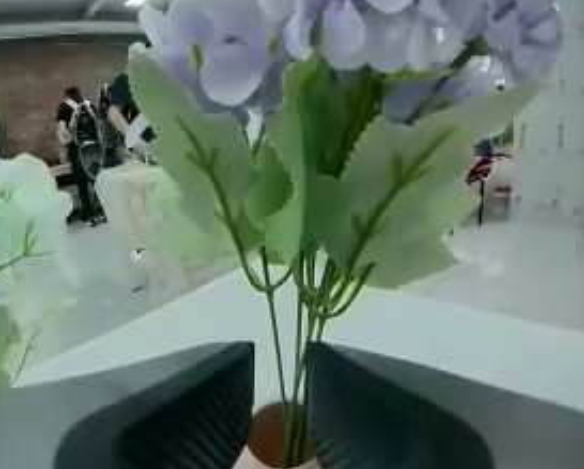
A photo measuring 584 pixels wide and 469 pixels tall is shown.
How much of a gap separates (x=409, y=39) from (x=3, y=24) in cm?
463.3

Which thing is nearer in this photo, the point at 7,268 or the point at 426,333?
the point at 7,268

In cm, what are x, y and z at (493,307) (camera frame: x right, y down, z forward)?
(98.7, 37.8, 146.4)

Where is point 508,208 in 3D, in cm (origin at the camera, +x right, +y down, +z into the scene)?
(170.1, -16.5, 229.0)

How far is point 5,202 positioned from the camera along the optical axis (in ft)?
0.37

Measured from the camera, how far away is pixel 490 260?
1.85 meters

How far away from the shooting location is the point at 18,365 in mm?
120

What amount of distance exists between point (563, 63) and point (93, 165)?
4456 mm

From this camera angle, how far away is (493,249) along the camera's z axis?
6.416ft

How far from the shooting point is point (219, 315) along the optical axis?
1.408 feet

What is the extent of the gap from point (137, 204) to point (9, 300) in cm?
136.5

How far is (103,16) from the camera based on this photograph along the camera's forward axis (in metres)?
3.31

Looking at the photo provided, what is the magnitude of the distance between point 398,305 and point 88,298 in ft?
7.20

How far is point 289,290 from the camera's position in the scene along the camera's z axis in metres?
0.47

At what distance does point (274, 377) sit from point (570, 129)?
102.56 inches

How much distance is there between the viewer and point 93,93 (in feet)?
11.99

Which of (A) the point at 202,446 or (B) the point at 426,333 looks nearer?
(A) the point at 202,446

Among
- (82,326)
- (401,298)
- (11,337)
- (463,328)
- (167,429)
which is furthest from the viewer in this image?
(82,326)

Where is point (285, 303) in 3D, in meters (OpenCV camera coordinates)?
(-0.009, 0.094, 0.444)

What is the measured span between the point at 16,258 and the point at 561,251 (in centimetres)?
246.2

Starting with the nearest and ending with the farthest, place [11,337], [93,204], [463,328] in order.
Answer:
[11,337]
[463,328]
[93,204]

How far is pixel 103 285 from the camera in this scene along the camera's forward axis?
2118 mm

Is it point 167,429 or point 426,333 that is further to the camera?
point 426,333
